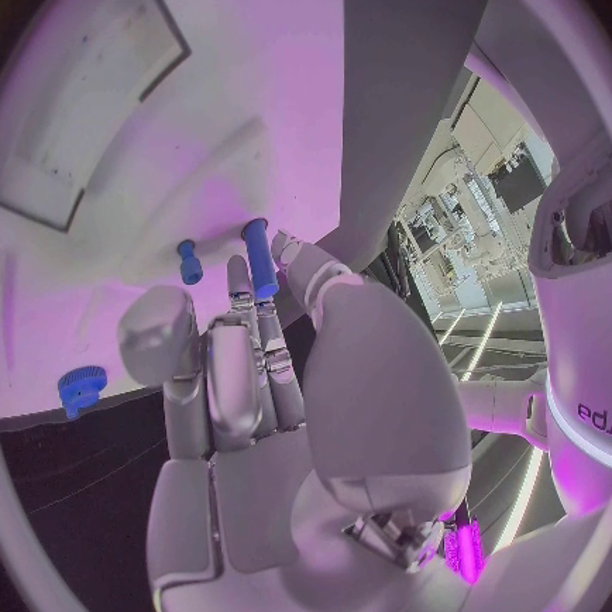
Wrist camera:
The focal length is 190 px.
When you look at this photo, can you tell me which of the two, the blue peg at x=260, y=258 or point x=437, y=258, is positioned farther away from the camera that took it? Tell me briefly. Point x=437, y=258.
For point x=327, y=198 and point x=305, y=119, how much farther from the camera is the first? Answer in metres. Tell me briefly. 0.080 metres farther.
What's the distance from my viewpoint to point x=408, y=237? Answer in metres. Tell me briefly. Roughly 2.738 metres from the viewpoint.
If I'm looking through this camera, how far away is point x=207, y=288? Answer in metres. Tell me briefly. 0.165 metres from the camera.
Tell me how far into the scene point x=450, y=158 sits, measured from the camera. Answer in metres. Tell me briefly. Looks like 1.639 metres.
Tell me the distance from the camera to point x=439, y=200. Answer in metres. Tell me briefly. Looks like 2.586 metres.
